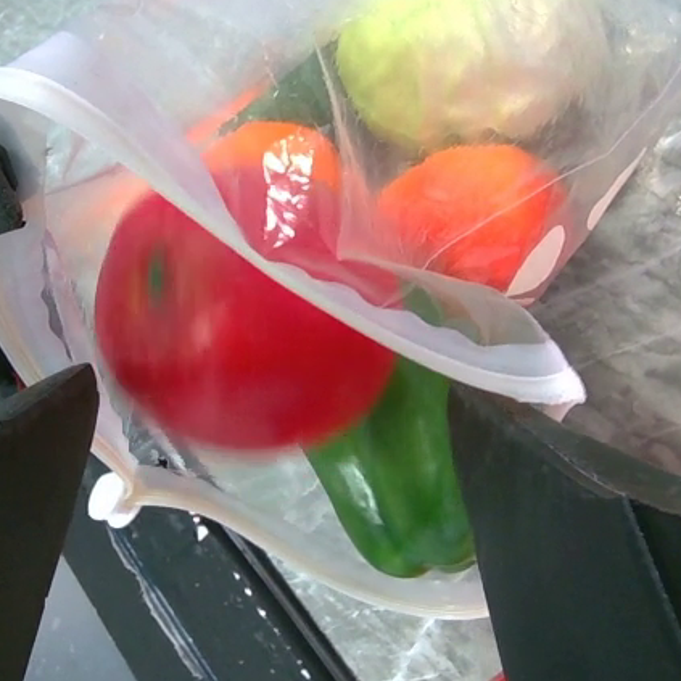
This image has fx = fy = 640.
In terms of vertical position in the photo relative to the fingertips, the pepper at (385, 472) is further down.
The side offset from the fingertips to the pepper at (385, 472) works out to 3.3 cm to the right.
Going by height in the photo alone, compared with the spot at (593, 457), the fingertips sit higher.
